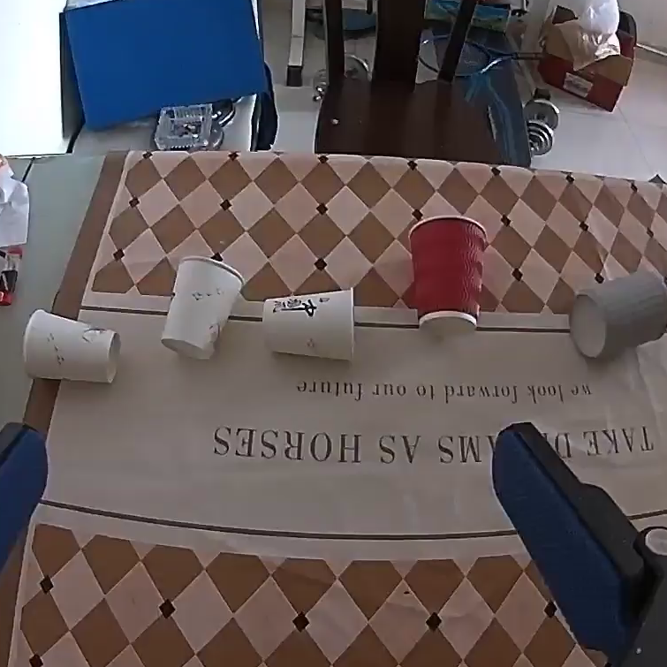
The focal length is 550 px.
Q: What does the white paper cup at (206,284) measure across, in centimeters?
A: 5.8
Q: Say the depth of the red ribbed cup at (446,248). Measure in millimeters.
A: 551
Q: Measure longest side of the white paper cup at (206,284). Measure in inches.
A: 4.0
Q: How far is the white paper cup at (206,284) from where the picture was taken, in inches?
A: 21.6
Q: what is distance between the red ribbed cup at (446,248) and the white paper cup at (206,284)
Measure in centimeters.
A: 25.3
